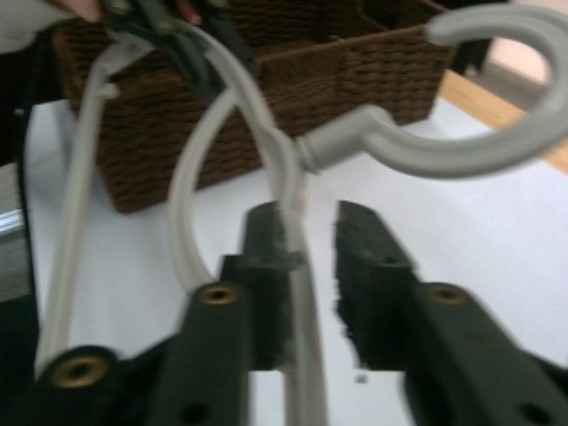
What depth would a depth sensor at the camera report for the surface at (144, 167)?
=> 33.0 cm
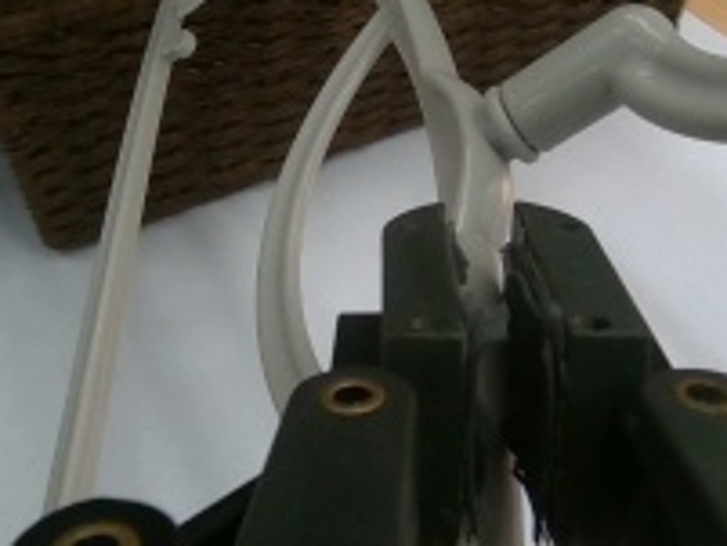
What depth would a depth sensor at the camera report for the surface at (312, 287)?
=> 35.7 cm
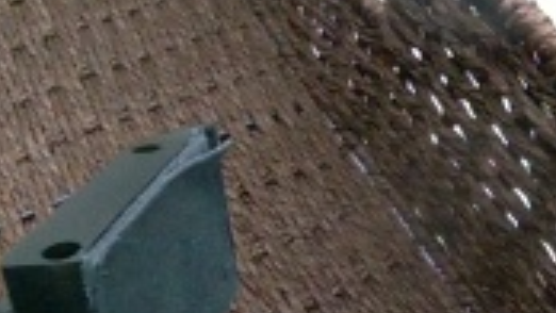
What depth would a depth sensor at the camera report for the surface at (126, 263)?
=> 8.3 cm
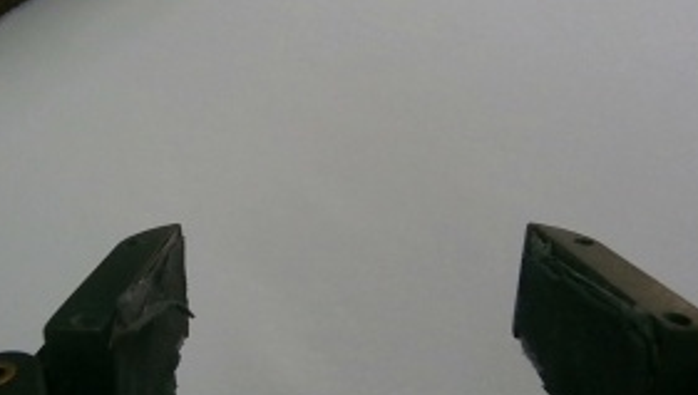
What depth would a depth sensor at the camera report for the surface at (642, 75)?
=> 28.6 cm
